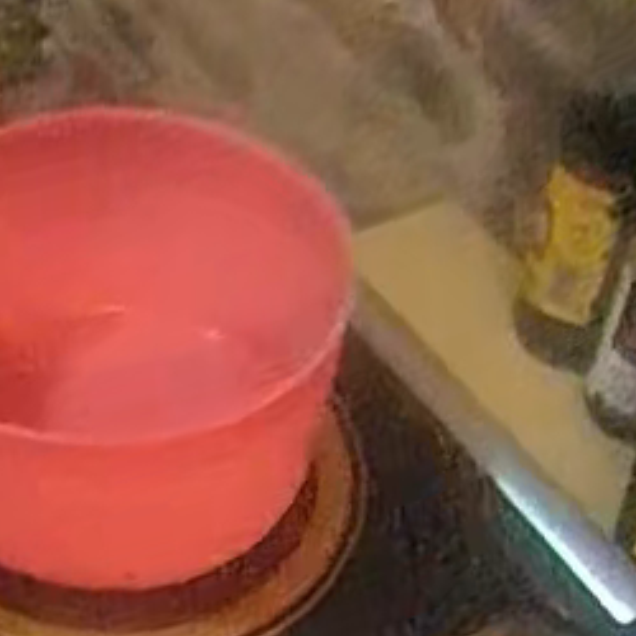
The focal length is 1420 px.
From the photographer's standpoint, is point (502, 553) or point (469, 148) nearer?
point (502, 553)

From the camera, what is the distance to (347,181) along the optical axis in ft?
3.407

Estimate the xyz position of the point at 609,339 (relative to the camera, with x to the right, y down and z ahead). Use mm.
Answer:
(148, 12, 756)

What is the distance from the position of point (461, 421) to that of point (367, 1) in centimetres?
40.4

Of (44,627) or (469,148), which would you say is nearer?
(44,627)

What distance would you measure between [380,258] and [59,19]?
0.586 m

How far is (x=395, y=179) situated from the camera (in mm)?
1020

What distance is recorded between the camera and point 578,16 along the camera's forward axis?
2.667 feet

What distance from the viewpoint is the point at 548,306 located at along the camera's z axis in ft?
2.568

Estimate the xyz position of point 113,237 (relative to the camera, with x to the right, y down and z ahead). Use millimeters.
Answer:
(-94, -37, 658)

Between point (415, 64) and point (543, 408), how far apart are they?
0.253 m

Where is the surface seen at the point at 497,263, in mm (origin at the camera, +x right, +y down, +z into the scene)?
(113, -34, 933)

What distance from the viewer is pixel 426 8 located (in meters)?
0.975

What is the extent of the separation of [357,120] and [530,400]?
24.3cm

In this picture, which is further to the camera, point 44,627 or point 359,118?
point 359,118

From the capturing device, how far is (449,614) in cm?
60.6

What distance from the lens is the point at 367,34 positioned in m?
1.017

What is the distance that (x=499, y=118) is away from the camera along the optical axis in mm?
918

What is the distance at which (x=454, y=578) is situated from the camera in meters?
0.608

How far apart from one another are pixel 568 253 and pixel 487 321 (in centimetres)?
18.0

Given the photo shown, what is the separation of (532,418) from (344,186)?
226mm
